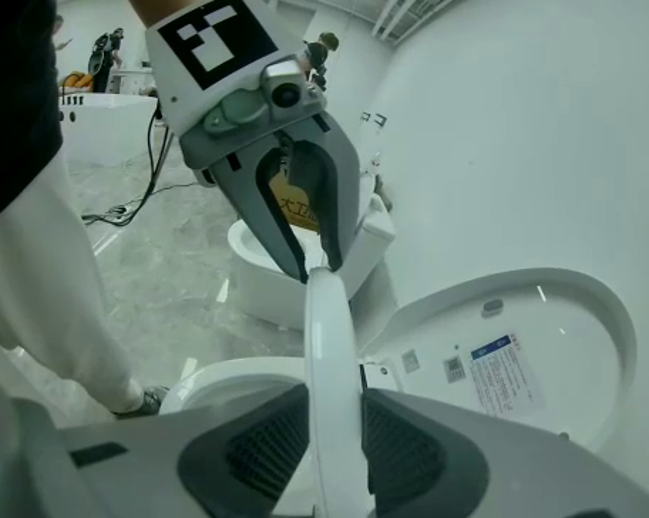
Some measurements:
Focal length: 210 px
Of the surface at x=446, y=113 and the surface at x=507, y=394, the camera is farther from the surface at x=446, y=113.
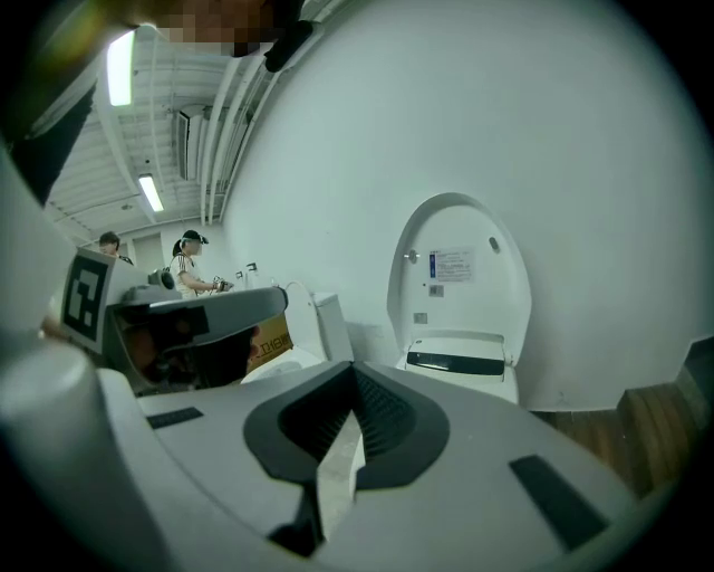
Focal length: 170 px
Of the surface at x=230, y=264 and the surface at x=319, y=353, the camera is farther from the surface at x=230, y=264.
